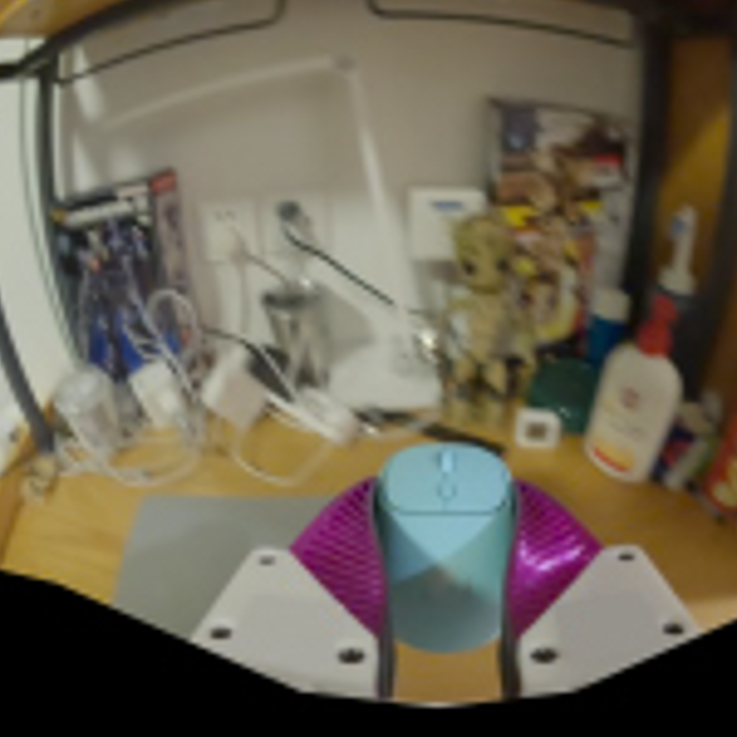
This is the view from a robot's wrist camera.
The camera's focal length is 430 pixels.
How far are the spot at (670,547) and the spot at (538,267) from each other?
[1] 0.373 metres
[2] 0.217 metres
[1] 0.373 metres
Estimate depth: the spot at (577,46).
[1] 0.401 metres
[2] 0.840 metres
[1] 0.401 metres
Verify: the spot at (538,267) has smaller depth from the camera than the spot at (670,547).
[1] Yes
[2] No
[2] No
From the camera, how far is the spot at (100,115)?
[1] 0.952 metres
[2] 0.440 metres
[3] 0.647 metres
[2] 0.440 metres
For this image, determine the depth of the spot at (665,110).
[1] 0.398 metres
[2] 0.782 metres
[1] 0.398 metres
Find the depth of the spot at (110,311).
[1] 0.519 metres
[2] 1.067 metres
[1] 0.519 metres
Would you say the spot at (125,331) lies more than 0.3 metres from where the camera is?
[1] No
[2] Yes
[2] Yes
